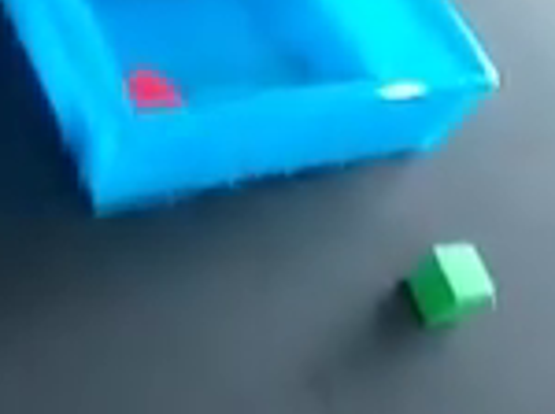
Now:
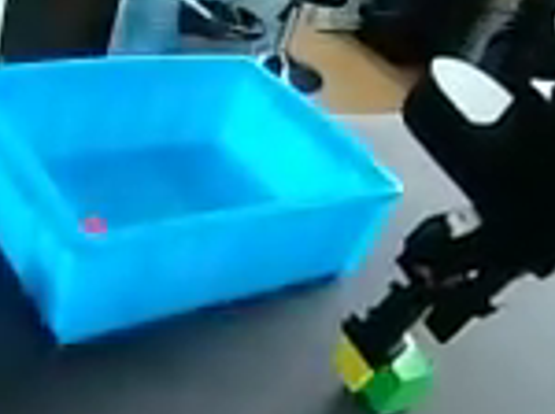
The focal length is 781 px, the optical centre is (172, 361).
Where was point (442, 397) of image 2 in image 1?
[497, 317]
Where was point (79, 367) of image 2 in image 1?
[119, 238]
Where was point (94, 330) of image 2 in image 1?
[135, 200]
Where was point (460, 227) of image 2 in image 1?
moved
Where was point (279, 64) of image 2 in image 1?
out of view
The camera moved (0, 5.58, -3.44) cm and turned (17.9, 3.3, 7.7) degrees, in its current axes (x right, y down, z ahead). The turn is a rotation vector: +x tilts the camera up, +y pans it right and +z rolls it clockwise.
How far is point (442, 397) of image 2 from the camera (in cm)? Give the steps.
Match in image 1: (497, 317)
Lens distortion: too large to triangulate
Estimated depth ~ 43.7 cm
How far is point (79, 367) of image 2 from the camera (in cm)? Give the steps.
Match in image 1: (119, 238)
Lens distortion: small
Corrected for the turn = (119, 238) rotated by (-17.9, -3.3, -7.7) degrees = (74, 495)
Parallax in y = 495 - 367 = 128 px
Pixels from centre = 495 - 361 = 134 px
Depth = (focal length * move down - pixels from centre * move ahead) / parallax = (781 * 5.58 - 134 * (-3.44)) / 128 = (4357.98 - (-460.96)) / 128 = 4818.94 / 128 = 37.6 cm
